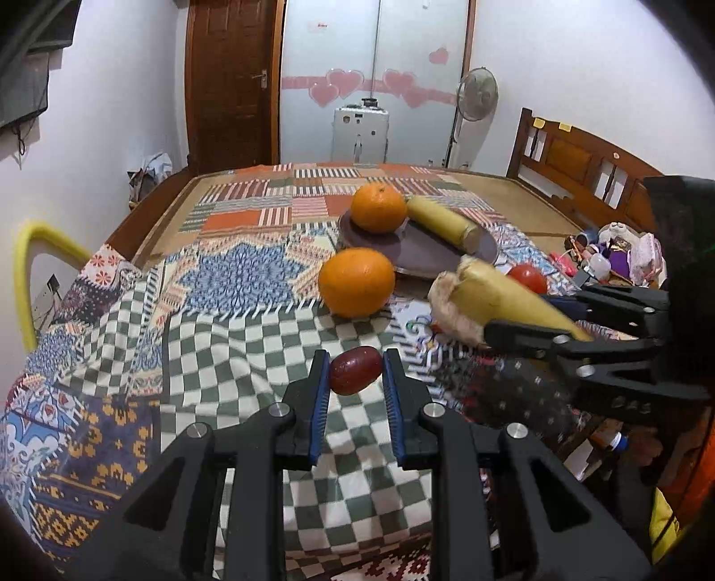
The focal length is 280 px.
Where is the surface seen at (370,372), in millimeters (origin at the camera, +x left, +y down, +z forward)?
(-5, 36, 113)

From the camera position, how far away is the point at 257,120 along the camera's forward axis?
2096 millimetres

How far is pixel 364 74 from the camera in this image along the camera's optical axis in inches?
63.34

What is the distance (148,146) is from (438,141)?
2.367 m

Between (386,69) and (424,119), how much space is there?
0.537 meters

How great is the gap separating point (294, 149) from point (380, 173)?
1083mm

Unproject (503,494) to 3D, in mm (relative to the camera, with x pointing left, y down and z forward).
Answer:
(-39, 55, 50)

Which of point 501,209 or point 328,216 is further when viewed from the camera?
point 501,209

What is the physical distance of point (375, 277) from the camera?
207mm

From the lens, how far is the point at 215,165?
2.270 m

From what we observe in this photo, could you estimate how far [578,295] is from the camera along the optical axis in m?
0.138

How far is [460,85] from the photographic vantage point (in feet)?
4.313

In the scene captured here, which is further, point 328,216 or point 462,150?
point 462,150

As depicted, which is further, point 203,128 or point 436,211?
point 203,128

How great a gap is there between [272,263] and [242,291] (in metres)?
0.054

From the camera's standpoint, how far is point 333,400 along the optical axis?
169 millimetres

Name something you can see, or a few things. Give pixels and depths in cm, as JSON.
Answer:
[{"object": "checkered cloth", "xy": [250, 352], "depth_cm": 19.6}, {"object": "small dark-red fruit", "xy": [355, 369], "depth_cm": 11.2}]

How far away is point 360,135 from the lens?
159.3cm
